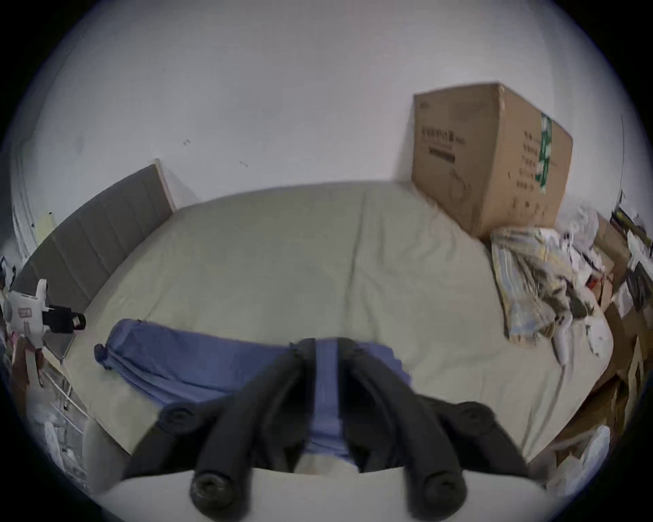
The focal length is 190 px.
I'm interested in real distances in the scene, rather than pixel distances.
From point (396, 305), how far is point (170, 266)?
660 mm

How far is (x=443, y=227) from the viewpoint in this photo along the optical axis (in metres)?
0.555

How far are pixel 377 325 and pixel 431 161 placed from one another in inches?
31.13

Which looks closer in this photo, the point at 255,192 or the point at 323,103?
the point at 323,103

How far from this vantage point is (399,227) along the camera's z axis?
56.2 cm

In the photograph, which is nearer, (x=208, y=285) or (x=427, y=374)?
(x=427, y=374)

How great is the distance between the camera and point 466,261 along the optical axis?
1.385ft

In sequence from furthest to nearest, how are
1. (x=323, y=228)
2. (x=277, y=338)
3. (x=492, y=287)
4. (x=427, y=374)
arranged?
(x=323, y=228)
(x=492, y=287)
(x=277, y=338)
(x=427, y=374)

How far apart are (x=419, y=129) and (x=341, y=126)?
39.2 cm

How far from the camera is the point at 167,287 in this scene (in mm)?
420

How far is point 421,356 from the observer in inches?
10.23

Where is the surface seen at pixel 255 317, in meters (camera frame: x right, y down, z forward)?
(-0.134, 0.107, 0.344)

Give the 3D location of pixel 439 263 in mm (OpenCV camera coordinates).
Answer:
(279, 6, 424)

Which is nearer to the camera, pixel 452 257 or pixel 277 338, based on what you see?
pixel 277 338

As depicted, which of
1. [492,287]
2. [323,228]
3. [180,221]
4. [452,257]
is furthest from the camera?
[180,221]

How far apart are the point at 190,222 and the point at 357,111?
0.969 m

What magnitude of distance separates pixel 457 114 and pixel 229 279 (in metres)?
0.890

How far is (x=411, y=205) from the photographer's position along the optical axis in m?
0.691

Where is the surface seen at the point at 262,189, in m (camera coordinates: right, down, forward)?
(-0.356, -0.405, 1.000)

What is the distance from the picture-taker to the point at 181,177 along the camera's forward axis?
906mm

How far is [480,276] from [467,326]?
0.168 metres

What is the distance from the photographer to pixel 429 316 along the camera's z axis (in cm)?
31.6

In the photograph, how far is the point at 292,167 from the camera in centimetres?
93.1
